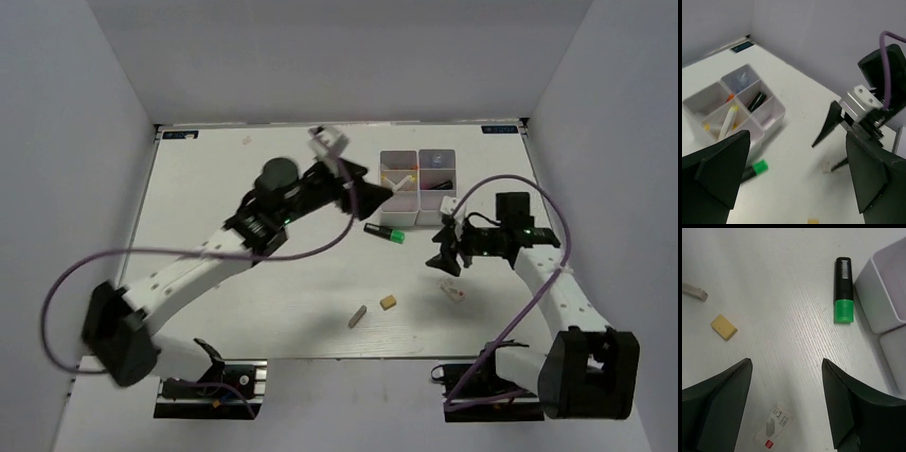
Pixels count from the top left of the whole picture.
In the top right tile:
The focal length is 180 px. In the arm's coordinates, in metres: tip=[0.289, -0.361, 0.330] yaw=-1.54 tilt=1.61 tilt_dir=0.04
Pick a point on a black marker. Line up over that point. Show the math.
Black marker: at (756, 101)
Spot straight below the gripper: (755, 219)
Gap right in the image ~ -0.052 m
Gap up in the image ~ 0.266 m
Image right, in the arm's axes = (cos(yaw), sin(yaw)) = (cos(-1.54), sin(-1.54)) = (0.031, -1.000)
Image up, in the arm's axes = (-sin(yaw), cos(yaw)) = (1.000, 0.031)
Move = gap right * image right + gap up * image up = -0.052 * (0.031, -1.000) + 0.266 * (1.000, 0.031) = (0.264, 0.060) m
New position = tip + move = (0.289, -0.361) + (0.264, 0.060) = (0.553, -0.301) m
Length of the move = sqrt(0.264**2 + 0.060**2) = 0.271 m
Lined up to begin with (within 0.02 m)? 0.271 >= 0.02, so no
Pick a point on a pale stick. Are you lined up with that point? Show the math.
Pale stick: at (727, 122)
Spot straight below the gripper: (755, 219)
Gap right in the image ~ -0.101 m
Gap up in the image ~ 0.170 m
Image right, in the arm's axes = (cos(yaw), sin(yaw)) = (cos(-1.54), sin(-1.54)) = (0.031, -1.000)
Image up, in the arm's axes = (-sin(yaw), cos(yaw)) = (1.000, 0.031)
Move = gap right * image right + gap up * image up = -0.101 * (0.031, -1.000) + 0.170 * (1.000, 0.031) = (0.167, 0.106) m
New position = tip + move = (0.289, -0.361) + (0.167, 0.106) = (0.456, -0.255) m
Length of the move = sqrt(0.167**2 + 0.106**2) = 0.198 m
Lined up (within 0.02 m)? 0.198 >= 0.02, so no
